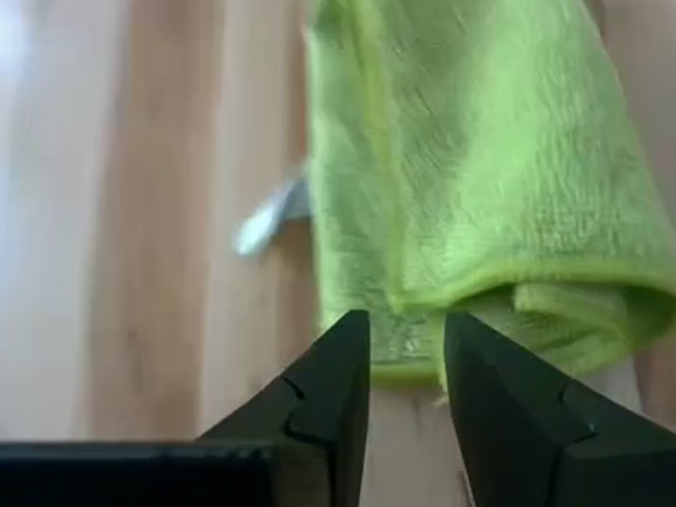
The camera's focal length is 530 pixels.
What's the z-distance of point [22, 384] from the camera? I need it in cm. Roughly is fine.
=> Close to 19 cm.
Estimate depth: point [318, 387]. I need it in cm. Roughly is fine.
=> Point [318, 387] sits about 7 cm away.
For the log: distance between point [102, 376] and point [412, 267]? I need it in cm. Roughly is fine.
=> It comes to 11 cm.
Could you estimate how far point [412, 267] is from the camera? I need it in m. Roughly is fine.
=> The camera is 0.14 m from point [412, 267].
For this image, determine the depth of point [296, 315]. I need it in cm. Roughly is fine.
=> The camera is 17 cm from point [296, 315].
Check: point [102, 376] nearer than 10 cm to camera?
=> no
